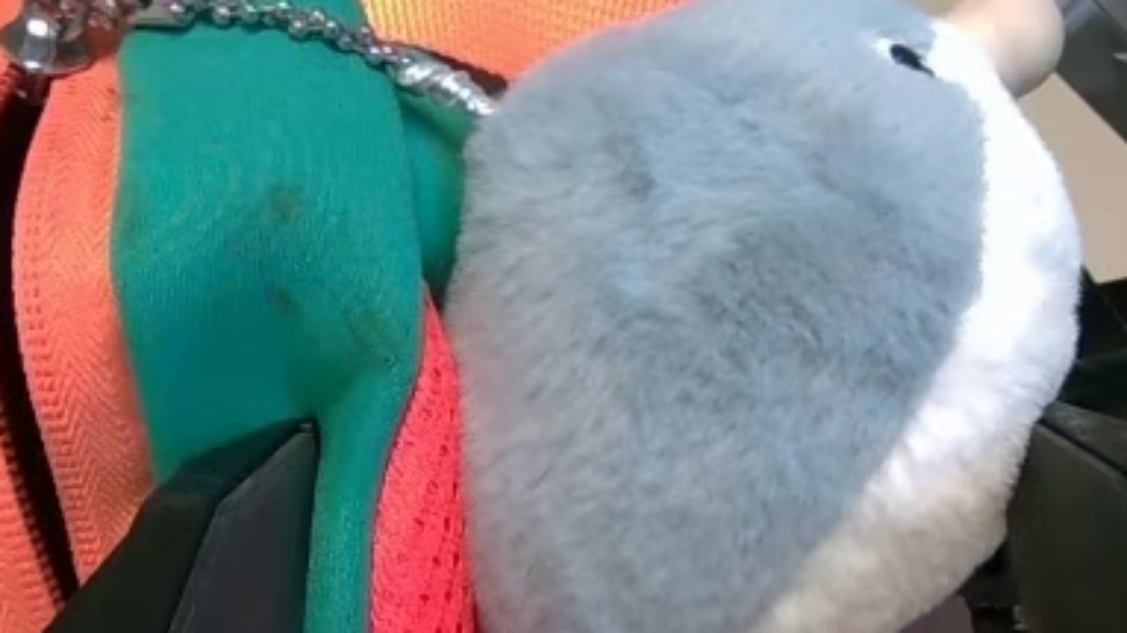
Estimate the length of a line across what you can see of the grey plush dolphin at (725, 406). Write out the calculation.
Actual size: about 6.0 cm
Opposite edges: (465, 429), (1063, 378)
Size in pixels = sqrt((1063 - 465)^2 + (429 - 378)^2) = 600 px
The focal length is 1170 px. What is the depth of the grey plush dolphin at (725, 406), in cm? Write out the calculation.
Distance from the camera = focal length * actual size / size in pixels = 1170 * 6.0 / 600 = 11.7 cm
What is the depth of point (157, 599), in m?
0.086
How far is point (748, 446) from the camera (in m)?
0.112
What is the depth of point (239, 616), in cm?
9.4
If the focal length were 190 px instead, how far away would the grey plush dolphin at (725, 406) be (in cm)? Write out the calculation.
Distance from the camera = focal length * actual size / size in pixels = 190 * 6.0 / 600 = 1.9 cm
